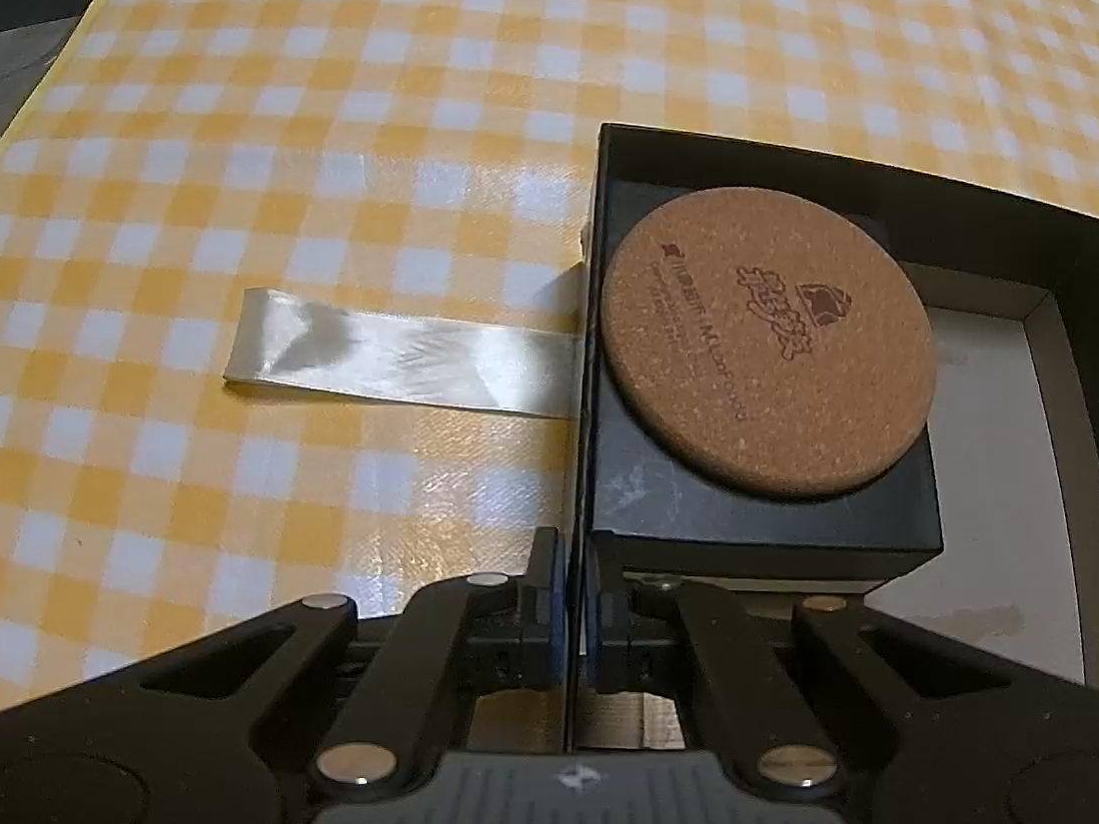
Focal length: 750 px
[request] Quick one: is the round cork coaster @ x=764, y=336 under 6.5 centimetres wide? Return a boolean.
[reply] false
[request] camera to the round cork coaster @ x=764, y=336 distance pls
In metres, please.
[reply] 0.194 metres
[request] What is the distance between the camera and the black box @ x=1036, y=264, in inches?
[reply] 9.7 inches
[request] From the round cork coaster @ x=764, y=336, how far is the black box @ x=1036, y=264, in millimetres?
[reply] 142 millimetres
